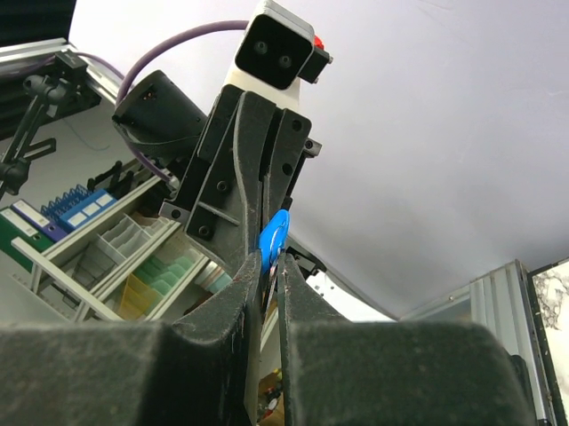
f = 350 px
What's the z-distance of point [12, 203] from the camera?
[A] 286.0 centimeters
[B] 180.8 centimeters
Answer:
[B] 180.8 centimeters
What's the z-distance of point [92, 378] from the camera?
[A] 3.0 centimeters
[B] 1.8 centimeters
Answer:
[A] 3.0 centimeters
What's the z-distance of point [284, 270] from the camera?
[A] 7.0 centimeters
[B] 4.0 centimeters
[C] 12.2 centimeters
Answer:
[C] 12.2 centimeters
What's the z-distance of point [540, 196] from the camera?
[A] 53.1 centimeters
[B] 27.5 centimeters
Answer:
[A] 53.1 centimeters
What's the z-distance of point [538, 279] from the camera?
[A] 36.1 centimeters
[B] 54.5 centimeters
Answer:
[B] 54.5 centimeters
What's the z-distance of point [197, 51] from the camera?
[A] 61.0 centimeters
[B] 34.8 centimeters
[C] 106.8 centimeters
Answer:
[A] 61.0 centimeters
